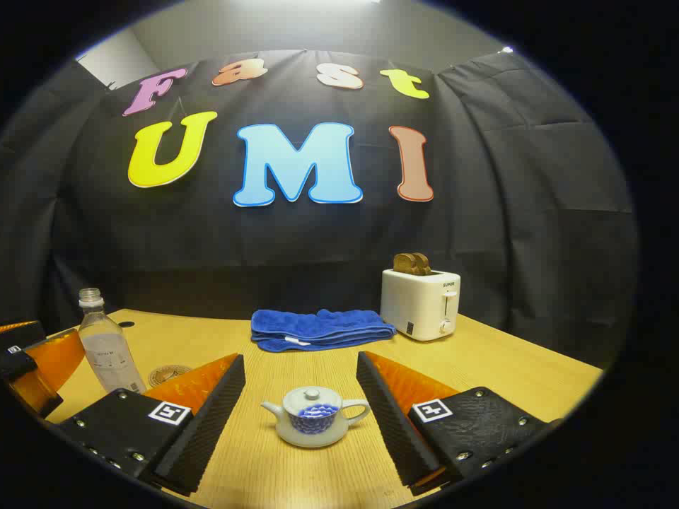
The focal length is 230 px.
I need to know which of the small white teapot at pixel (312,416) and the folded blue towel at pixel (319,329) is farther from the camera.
the folded blue towel
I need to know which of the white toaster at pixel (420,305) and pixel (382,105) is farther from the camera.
pixel (382,105)
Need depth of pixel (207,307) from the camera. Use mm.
around 578 millimeters
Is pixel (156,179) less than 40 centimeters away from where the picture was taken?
no
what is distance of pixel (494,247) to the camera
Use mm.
around 660 millimeters
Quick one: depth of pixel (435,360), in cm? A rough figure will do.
around 37 centimeters
